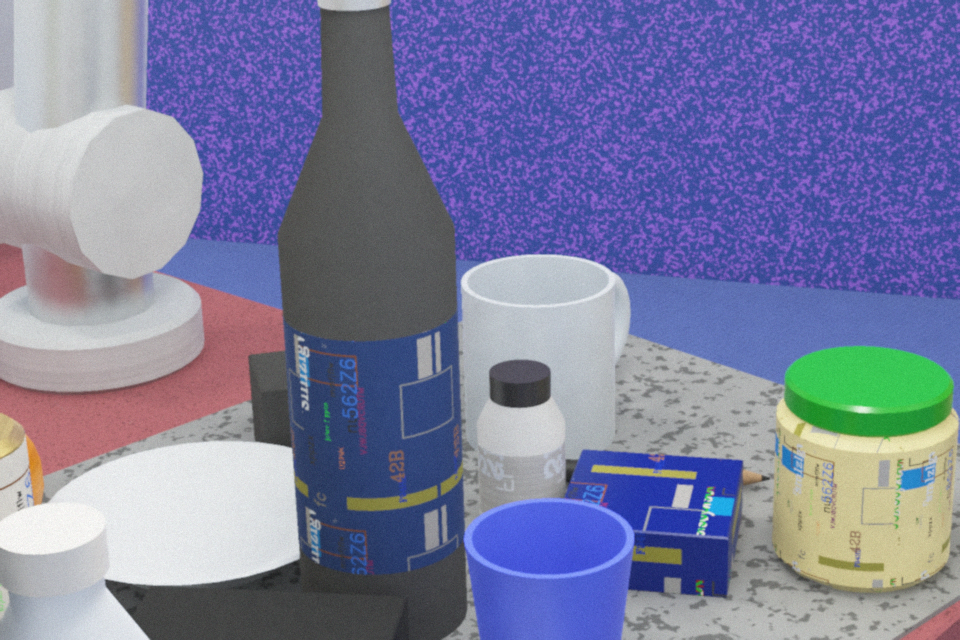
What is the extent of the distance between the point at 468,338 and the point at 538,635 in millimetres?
309

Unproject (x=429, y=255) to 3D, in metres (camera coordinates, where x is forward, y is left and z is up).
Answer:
(0.772, 0.021, 0.027)

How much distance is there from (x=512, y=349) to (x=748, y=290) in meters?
2.327

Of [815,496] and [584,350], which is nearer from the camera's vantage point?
[815,496]

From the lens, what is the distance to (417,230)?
0.769 meters

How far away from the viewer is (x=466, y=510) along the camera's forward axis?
0.955 m

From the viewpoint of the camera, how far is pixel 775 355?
9.780 ft

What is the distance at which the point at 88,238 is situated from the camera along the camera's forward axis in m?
1.078

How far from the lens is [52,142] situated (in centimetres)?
108.1

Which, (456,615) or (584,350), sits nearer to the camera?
(456,615)

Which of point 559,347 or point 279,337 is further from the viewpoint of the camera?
point 279,337

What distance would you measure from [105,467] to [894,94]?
7.735ft

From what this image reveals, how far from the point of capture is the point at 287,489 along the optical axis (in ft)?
3.148

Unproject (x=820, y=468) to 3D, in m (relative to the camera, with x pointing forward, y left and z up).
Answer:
(0.847, -0.155, -0.068)

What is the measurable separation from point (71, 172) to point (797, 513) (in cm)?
46.4

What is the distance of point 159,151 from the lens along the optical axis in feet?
3.629

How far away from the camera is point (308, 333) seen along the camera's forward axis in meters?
0.781

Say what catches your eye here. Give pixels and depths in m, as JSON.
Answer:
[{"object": "box", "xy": [669, 515], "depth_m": 0.875}, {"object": "bottle", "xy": [520, 437], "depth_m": 0.890}]
